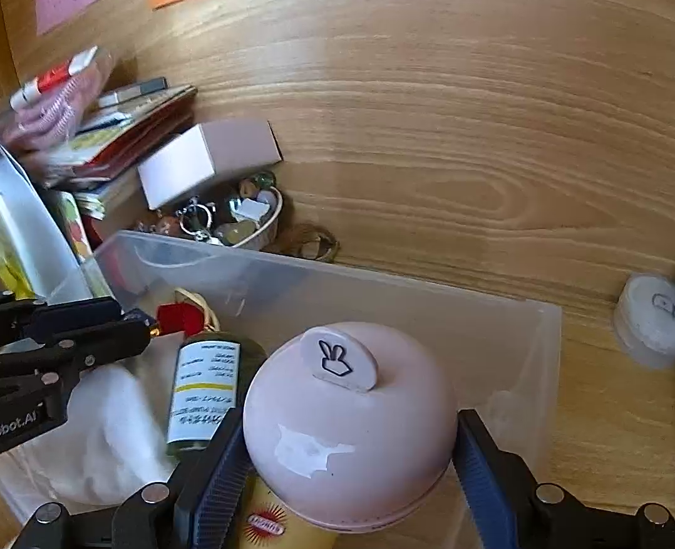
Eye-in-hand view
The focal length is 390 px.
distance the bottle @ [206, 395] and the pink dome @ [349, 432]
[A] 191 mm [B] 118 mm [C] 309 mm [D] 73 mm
[D] 73 mm
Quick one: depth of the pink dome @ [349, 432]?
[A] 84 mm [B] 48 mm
[A] 84 mm
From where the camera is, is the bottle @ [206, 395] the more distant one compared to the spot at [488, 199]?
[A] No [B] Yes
[A] No
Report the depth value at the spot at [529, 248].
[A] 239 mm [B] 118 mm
[A] 239 mm
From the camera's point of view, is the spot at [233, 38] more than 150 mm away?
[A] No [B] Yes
[B] Yes
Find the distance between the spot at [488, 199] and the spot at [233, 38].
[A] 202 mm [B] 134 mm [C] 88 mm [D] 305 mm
[A] 202 mm
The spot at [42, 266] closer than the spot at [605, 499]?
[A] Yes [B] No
[B] No
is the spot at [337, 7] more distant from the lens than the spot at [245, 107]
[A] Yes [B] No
[B] No
